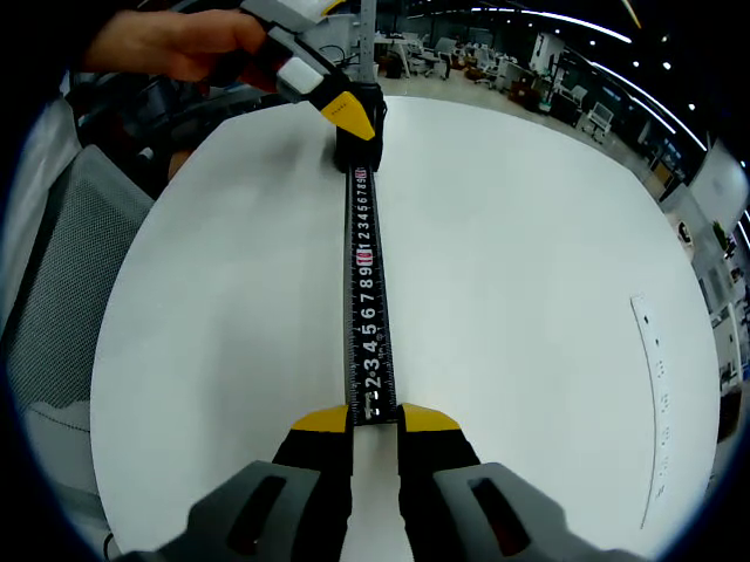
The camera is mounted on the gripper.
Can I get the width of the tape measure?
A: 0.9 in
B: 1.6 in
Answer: A
